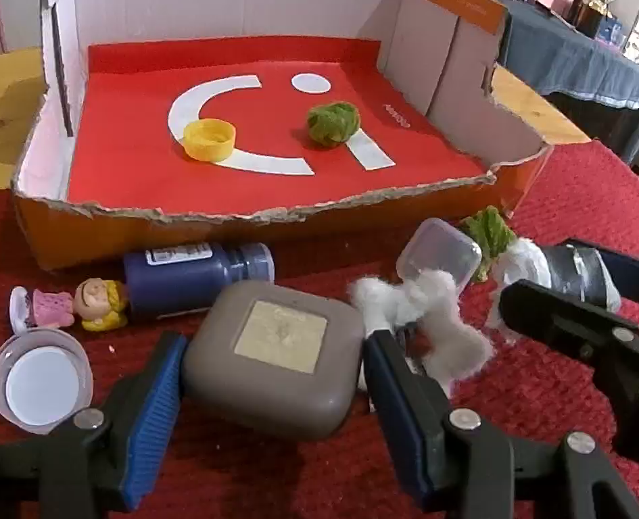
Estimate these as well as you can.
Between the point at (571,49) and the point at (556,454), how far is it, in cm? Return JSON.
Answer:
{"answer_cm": 120.7}
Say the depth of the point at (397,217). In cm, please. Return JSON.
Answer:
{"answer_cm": 19.4}
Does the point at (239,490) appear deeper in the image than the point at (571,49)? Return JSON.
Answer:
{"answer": false}
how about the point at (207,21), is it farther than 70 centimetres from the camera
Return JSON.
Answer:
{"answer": false}
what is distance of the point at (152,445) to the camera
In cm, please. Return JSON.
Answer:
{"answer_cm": 8.0}
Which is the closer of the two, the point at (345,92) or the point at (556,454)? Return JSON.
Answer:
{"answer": "point at (556,454)"}
